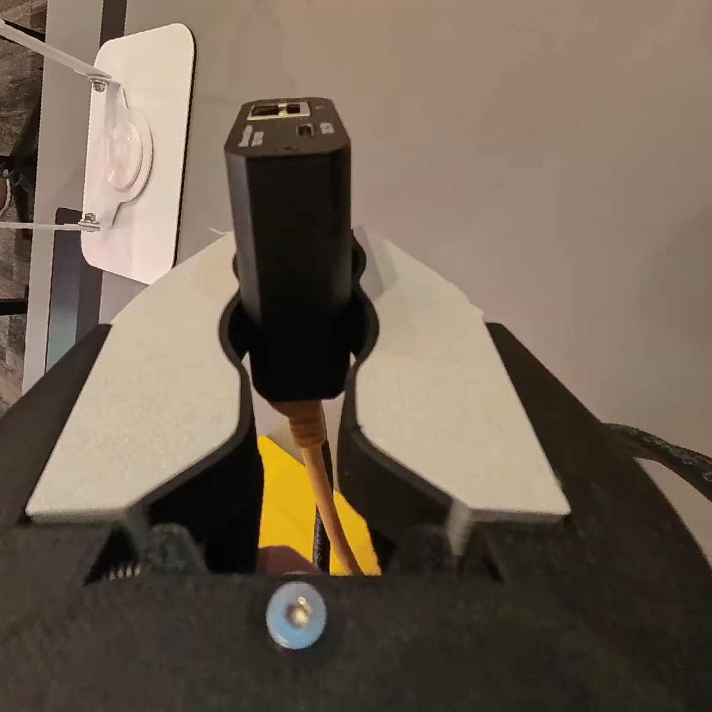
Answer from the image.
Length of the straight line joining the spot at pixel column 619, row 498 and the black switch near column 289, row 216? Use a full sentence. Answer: The distance from the spot at pixel column 619, row 498 to the black switch near column 289, row 216 is 62 mm.
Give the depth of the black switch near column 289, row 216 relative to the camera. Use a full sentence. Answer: The distance from the camera to the black switch near column 289, row 216 is 80 mm.
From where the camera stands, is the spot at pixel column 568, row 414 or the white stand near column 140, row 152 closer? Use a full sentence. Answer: When the spot at pixel column 568, row 414 and the white stand near column 140, row 152 are compared by distance to the camera, the closer is the spot at pixel column 568, row 414.
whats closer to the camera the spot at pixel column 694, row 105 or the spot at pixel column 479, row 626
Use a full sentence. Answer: In the depth comparison of the spot at pixel column 694, row 105 and the spot at pixel column 479, row 626, the closer one is the spot at pixel column 479, row 626.
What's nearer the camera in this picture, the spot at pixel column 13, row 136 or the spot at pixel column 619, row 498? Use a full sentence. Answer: The spot at pixel column 13, row 136 and the spot at pixel column 619, row 498 differ in depth, and the closer of them is the spot at pixel column 619, row 498.
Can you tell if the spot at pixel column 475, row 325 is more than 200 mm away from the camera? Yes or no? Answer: No.
